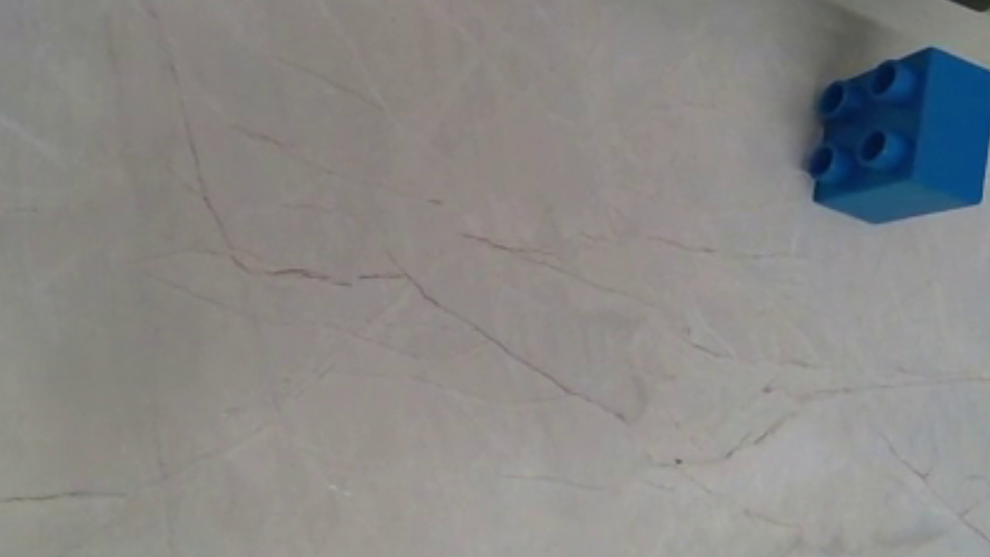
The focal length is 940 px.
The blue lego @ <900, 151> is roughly 0.035 m across.
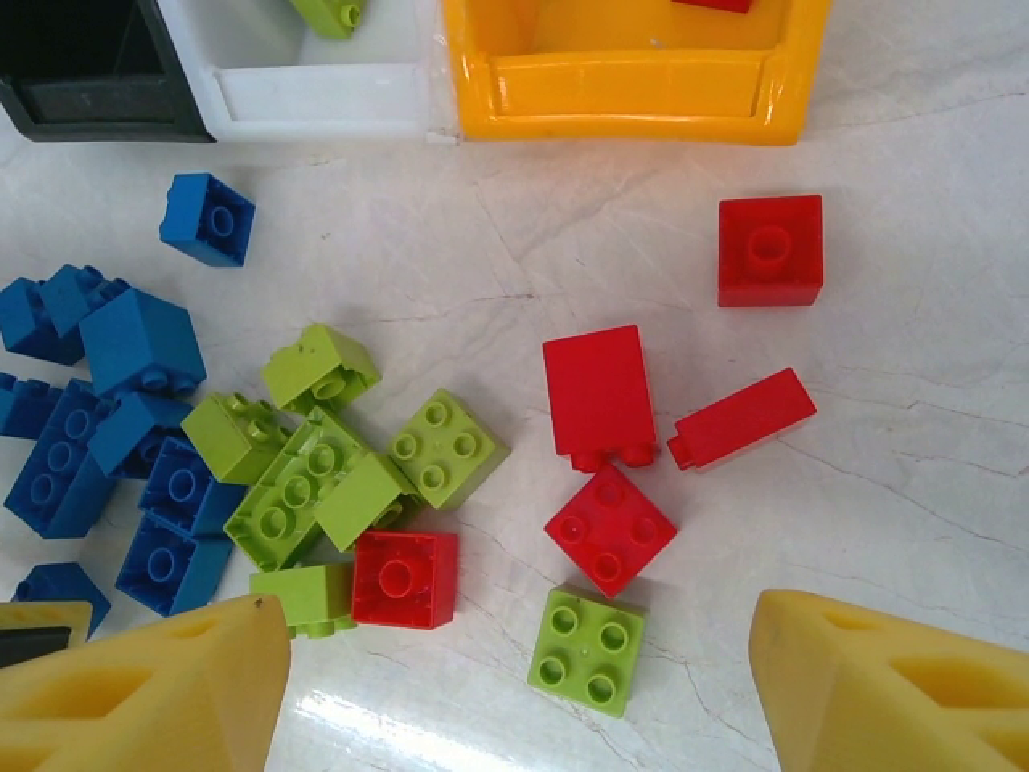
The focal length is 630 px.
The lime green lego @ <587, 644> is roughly 0.032 m across.
